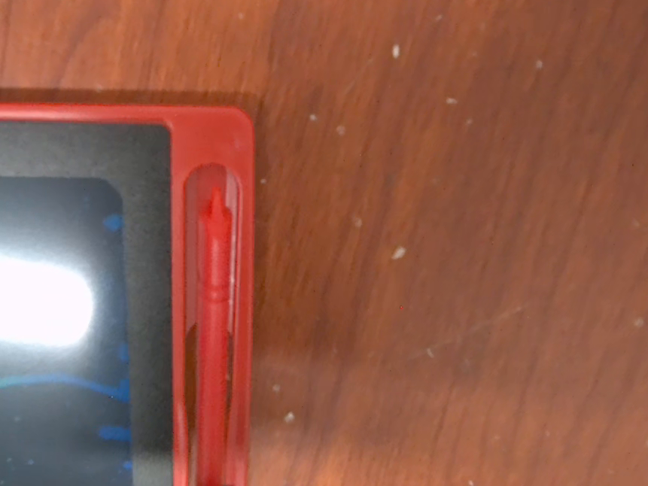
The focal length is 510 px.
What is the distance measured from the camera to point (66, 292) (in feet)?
0.300

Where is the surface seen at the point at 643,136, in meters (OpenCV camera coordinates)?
(0.058, -0.019, 0.111)

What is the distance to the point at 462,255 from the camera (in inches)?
4.36

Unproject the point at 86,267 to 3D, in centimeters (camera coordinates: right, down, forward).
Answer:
(-4.6, 0.4, 9.1)

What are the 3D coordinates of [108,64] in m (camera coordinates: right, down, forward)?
(-0.039, -0.030, 0.084)

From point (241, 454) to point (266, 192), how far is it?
5.4cm

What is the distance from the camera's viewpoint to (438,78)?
0.323 feet

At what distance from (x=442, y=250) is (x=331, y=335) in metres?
0.028

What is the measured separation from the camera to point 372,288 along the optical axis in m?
0.109

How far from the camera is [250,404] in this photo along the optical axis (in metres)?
0.111

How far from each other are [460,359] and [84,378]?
3.17 inches

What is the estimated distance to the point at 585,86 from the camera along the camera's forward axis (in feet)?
0.346

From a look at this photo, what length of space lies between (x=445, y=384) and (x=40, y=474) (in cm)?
9.2

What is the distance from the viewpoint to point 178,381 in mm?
102

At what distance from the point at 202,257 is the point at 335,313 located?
0.106 ft

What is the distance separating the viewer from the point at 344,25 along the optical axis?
0.092 m

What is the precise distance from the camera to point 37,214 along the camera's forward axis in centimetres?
8.6

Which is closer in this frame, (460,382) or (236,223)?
(236,223)

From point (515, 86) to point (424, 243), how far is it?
0.031m

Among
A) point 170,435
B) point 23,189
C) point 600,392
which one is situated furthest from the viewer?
point 600,392

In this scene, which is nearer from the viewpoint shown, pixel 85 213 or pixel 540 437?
pixel 85 213

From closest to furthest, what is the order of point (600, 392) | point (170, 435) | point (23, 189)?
point (23, 189), point (170, 435), point (600, 392)

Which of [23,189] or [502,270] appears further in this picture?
[502,270]
